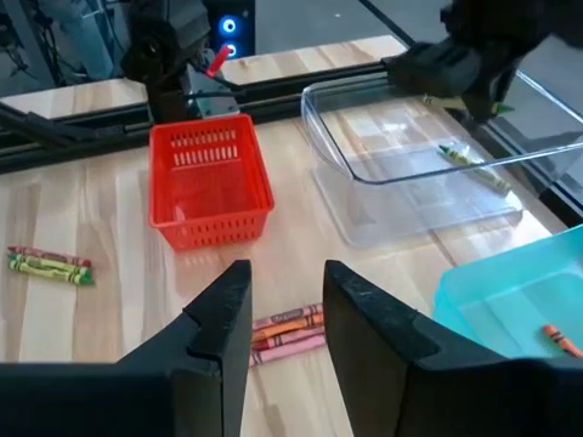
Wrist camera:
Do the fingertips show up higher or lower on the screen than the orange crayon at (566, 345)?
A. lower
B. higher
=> B. higher
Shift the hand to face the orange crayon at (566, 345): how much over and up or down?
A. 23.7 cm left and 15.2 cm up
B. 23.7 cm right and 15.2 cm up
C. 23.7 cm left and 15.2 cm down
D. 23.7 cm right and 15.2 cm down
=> D. 23.7 cm right and 15.2 cm down
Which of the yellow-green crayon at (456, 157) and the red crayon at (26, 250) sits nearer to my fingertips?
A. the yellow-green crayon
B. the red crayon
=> B. the red crayon
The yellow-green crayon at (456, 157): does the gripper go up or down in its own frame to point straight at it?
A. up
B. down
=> B. down
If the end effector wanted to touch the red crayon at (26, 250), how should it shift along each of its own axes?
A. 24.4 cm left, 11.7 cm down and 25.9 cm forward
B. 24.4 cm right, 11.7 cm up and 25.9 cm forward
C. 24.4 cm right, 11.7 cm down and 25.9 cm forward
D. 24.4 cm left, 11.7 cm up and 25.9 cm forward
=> A. 24.4 cm left, 11.7 cm down and 25.9 cm forward
